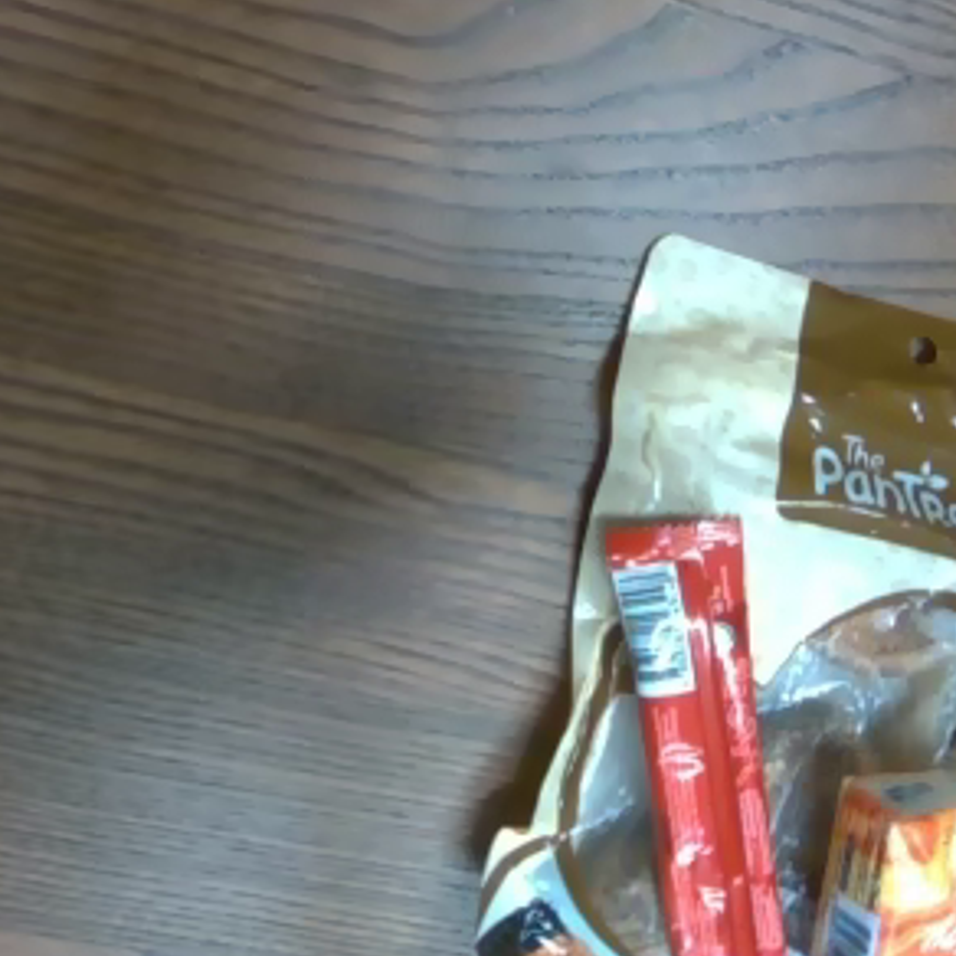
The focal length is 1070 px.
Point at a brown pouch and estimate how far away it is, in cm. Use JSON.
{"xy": [908, 489], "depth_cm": 26.8}
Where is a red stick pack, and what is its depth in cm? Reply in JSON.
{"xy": [685, 751], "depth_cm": 26.3}
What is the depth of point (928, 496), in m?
0.269
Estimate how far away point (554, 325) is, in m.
0.271
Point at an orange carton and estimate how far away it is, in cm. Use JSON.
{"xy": [941, 898], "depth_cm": 24.9}
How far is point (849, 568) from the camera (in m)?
0.267
